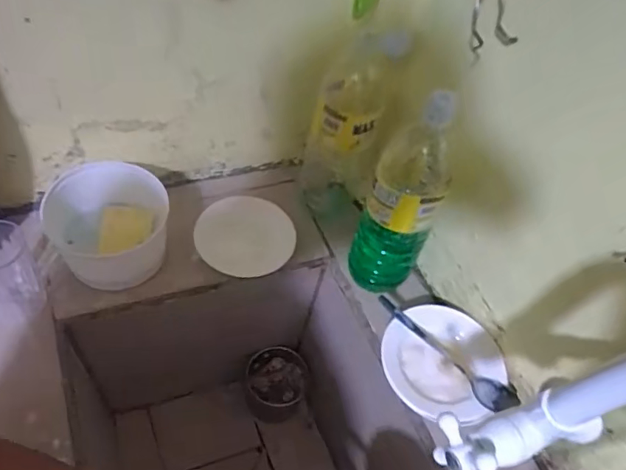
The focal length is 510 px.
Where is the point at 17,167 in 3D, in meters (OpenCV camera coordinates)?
(-0.428, -0.097, 0.696)

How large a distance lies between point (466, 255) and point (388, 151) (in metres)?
0.18

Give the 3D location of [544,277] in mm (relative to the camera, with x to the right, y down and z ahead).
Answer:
(238, 48, 566)

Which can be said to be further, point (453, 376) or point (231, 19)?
point (231, 19)

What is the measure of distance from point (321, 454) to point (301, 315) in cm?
29.0

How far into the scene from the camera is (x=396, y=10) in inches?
26.93

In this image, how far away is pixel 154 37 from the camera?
73.2 cm

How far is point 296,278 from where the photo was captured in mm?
783

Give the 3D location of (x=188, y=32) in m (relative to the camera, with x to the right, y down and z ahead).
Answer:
(-0.181, -0.282, 0.736)

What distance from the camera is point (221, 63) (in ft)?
2.78

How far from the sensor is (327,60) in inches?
27.47

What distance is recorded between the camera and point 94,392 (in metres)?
0.95

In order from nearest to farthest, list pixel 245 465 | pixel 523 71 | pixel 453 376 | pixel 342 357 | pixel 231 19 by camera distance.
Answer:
pixel 523 71
pixel 453 376
pixel 231 19
pixel 342 357
pixel 245 465

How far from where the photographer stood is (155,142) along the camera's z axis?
756 millimetres

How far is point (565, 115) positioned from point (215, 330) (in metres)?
0.56

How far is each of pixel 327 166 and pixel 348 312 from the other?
0.22 metres

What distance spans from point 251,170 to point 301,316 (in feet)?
0.87

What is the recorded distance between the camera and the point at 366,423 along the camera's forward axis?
79.7 centimetres

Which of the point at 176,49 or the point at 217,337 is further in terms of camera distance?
the point at 217,337

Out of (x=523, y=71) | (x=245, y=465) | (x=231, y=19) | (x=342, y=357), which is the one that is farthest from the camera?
(x=245, y=465)

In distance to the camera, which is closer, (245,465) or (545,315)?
(545,315)

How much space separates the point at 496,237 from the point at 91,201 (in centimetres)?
54.0

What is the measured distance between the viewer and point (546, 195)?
563 mm
